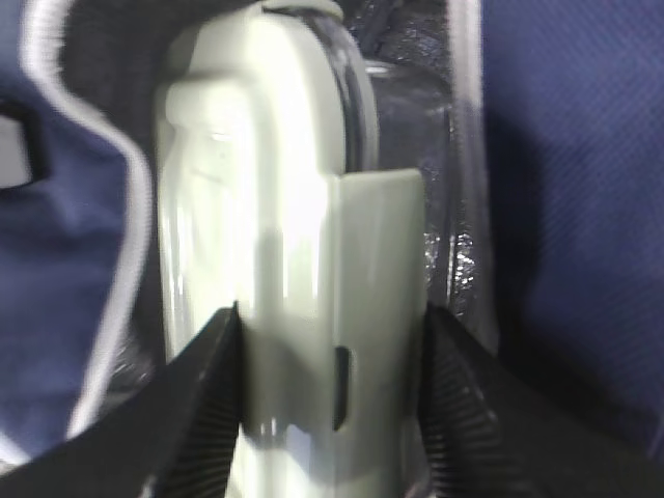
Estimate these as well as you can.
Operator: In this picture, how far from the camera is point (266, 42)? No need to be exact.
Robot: Roughly 4 inches.
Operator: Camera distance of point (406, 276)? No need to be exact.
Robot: 4 inches.
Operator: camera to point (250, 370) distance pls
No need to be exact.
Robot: I'd say 4 inches.
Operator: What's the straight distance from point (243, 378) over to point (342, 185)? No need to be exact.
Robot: approx 2 inches
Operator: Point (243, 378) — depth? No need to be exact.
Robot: Roughly 4 inches.
